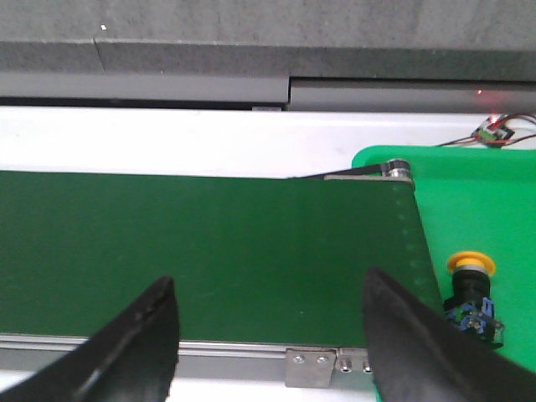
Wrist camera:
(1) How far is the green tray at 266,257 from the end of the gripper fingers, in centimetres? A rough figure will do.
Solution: 20cm
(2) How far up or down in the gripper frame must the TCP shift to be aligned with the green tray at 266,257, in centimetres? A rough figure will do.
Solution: Down: 9cm
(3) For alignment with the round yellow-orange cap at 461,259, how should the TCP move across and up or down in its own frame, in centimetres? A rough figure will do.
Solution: Right: 16cm, down: 11cm
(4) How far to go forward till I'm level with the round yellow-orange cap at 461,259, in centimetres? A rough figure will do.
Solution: 22cm
